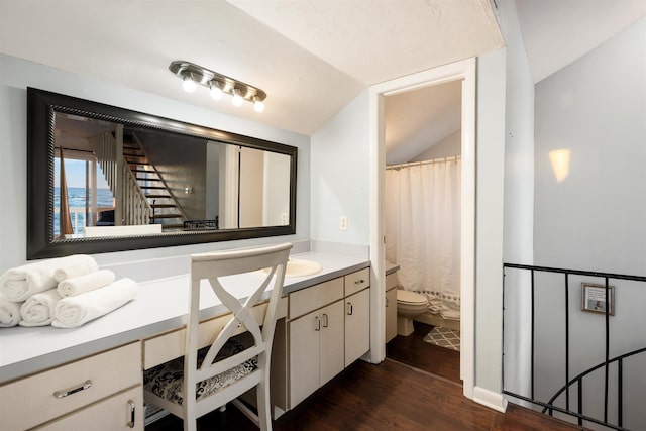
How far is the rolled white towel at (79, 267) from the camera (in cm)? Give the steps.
Opposite edges: (53, 275), (97, 262)
Physical size ≈ 16.9 cm
Size in pixels = √((97 - 53)² + (275 - 262)²) = 46 px
Focal length ≈ 290 px
Depth = focal length · physical size / size in pixels = 290 · 16.9 / 46 = 106.5 cm
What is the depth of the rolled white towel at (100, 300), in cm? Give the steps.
Opposite edges: (52, 318), (138, 290)
Physical size ≈ 30.4 cm
Size in pixels = √((138 - 52)² + (318 - 290)²) = 90 px
Depth = focal length · physical size / size in pixels = 290 · 30.4 / 90 = 98.0 cm
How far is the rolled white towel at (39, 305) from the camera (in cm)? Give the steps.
Opposite edges: (19, 324), (56, 288)
Physical size ≈ 16.7 cm
Size in pixels = √((56 - 19)² + (324 - 288)²) = 52 px
Depth = focal length · physical size / size in pixels = 290 · 16.7 / 52 = 93.1 cm
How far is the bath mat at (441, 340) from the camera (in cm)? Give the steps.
Opposite edges: (424, 337), (460, 346)
Physical size ≈ 36.6 cm
Size in pixels = √((460 - 424)² + (346 - 337)²) = 37 px
Depth = focal length · physical size / size in pixels = 290 · 36.6 / 37 = 286.9 cm
